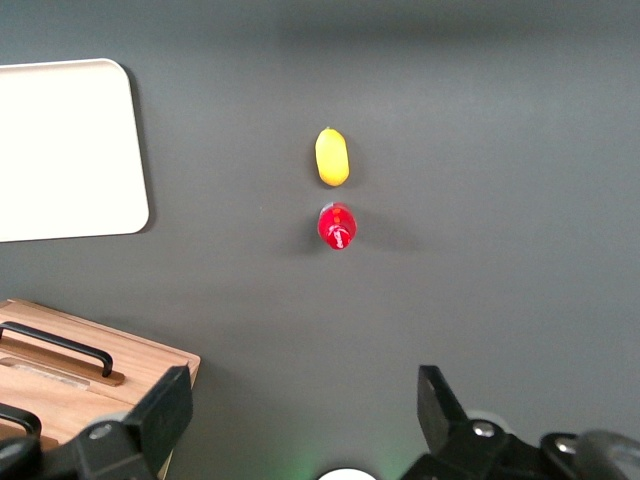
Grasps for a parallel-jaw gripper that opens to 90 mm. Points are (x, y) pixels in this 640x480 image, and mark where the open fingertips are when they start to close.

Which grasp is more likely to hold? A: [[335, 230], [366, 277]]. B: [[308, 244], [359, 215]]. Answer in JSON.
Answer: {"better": "B", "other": "finger_hits_object"}

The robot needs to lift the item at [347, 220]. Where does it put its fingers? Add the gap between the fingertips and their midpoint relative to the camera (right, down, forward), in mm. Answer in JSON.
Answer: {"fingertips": [[320, 206], [355, 255]], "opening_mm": 84, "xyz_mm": [19, -13, 541]}

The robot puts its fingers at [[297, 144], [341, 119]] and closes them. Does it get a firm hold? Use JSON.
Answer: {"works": false, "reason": "slips"}

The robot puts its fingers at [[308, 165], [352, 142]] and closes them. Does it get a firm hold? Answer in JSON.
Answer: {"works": true}

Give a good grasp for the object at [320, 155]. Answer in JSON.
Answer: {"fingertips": [[310, 160], [353, 155]]}

